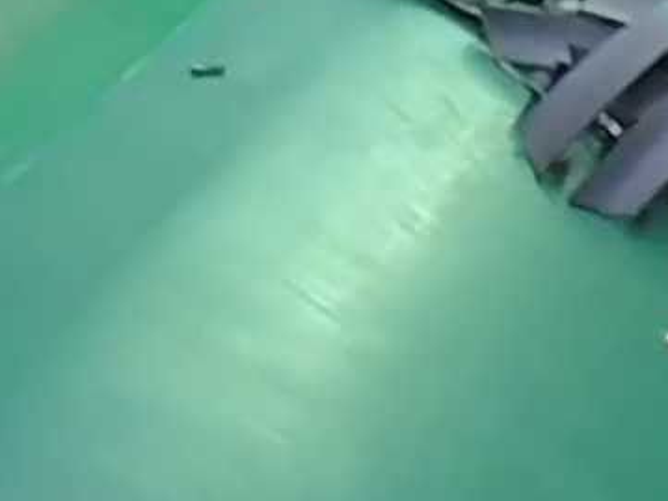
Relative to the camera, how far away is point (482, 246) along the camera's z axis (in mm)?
402

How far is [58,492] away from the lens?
316 mm

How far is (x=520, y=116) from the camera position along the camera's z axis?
0.445 metres

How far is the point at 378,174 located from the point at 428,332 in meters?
0.070

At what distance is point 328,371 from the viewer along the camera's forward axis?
35.6 centimetres

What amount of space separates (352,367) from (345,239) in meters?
0.053

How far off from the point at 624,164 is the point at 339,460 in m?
0.165

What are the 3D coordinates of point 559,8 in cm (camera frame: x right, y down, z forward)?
(8.5, -9.2, 45.8)

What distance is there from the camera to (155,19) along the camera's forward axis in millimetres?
514

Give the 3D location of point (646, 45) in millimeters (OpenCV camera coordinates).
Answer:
(109, -72, 424)

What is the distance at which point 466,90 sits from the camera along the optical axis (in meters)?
0.455

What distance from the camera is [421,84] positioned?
456 mm

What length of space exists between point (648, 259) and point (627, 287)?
0.057 ft

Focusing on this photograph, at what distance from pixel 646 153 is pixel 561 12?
2.66 inches

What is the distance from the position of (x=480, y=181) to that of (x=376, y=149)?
0.126 ft

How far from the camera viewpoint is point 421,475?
33.6cm

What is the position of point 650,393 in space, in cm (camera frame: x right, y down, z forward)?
(9.4, 4.3, 37.1)

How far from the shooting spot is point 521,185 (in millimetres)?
426
